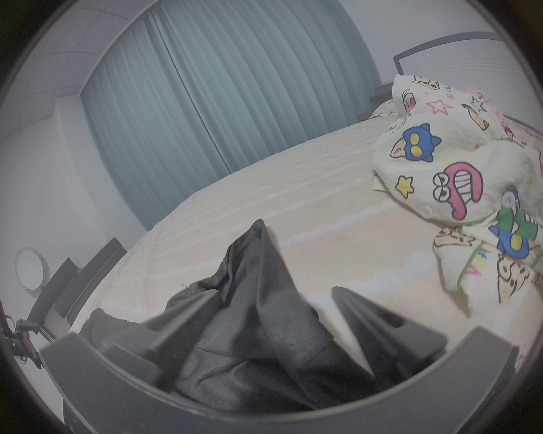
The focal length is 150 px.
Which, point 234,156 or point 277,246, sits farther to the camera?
point 234,156

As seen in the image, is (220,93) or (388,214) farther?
(220,93)

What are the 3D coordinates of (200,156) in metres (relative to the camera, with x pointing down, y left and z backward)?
(-0.596, 0.696, -1.295)

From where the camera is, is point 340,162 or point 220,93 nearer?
point 340,162

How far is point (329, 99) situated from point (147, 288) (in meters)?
1.581

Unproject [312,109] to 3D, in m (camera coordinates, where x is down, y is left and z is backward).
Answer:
(-0.922, -0.352, -1.060)

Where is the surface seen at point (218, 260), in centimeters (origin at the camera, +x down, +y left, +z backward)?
(5.8, 7.1, -18.6)

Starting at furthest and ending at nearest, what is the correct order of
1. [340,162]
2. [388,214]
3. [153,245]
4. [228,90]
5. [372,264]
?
[228,90] > [153,245] > [340,162] > [388,214] > [372,264]

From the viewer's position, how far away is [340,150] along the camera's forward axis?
38.3 centimetres

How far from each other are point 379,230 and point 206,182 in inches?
61.57

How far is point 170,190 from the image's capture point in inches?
59.01

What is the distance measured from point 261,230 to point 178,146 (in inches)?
63.09

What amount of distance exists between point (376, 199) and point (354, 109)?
147.2 cm

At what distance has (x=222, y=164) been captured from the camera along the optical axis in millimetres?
1325

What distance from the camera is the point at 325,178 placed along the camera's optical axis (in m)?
0.267

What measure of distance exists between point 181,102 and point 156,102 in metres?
0.316

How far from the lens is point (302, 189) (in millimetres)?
268

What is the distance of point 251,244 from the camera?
0.171m

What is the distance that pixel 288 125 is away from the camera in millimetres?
1135

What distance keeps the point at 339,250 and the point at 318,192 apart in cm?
12.9

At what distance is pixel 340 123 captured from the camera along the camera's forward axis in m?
1.111

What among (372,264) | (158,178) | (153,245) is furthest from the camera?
(158,178)

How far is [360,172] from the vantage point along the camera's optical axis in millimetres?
225
